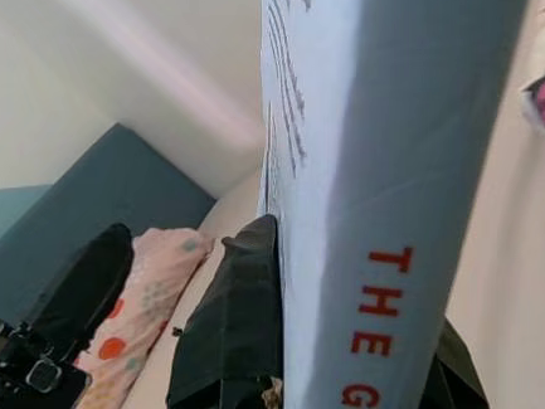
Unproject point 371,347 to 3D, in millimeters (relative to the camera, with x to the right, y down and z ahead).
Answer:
(12, 17, 64)

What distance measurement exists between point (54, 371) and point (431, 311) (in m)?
0.222

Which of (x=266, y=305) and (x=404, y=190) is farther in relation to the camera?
(x=266, y=305)

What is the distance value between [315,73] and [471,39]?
1.8 centimetres

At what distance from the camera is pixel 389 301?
0.062 m

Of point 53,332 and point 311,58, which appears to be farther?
point 53,332

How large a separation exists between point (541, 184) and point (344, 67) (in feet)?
1.452

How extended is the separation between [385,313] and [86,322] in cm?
22.6

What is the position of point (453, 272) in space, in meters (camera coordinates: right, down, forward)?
(0.022, 0.008, 0.064)

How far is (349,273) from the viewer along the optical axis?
0.201 feet

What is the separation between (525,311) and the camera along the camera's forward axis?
37.0 cm

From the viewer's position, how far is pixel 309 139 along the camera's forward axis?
6.5 centimetres

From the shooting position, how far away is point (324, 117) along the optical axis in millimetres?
61

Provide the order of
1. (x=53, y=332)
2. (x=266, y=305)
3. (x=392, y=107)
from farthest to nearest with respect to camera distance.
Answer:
(x=53, y=332) → (x=266, y=305) → (x=392, y=107)

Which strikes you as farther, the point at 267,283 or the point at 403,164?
the point at 267,283

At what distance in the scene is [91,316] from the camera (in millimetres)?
258

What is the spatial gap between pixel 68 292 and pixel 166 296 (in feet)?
3.144

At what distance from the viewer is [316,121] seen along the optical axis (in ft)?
0.205

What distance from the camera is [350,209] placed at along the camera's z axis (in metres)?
0.059

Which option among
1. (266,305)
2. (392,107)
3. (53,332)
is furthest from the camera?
(53,332)

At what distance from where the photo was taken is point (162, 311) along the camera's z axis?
117.5cm

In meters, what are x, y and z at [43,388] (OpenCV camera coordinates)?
(-0.105, 0.084, 0.235)

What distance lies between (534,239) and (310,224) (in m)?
0.396
